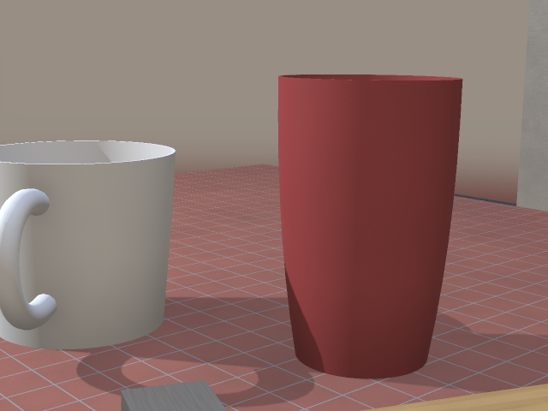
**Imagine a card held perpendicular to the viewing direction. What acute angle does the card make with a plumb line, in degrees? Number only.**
10

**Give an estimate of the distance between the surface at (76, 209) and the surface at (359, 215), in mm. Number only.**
112

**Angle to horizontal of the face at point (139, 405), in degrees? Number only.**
0

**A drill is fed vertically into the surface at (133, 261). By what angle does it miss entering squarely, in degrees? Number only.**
85

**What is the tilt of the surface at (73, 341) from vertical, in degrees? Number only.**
5

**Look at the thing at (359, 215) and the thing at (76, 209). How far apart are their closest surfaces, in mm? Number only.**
51

